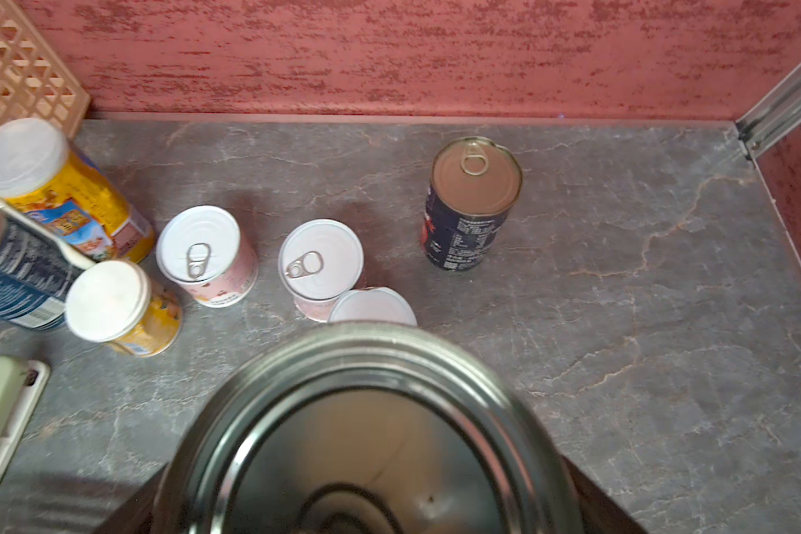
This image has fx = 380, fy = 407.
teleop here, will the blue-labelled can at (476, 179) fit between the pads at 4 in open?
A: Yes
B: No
A
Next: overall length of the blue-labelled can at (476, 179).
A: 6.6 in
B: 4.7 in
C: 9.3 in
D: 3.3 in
B
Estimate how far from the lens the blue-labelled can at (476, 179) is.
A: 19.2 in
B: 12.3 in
B
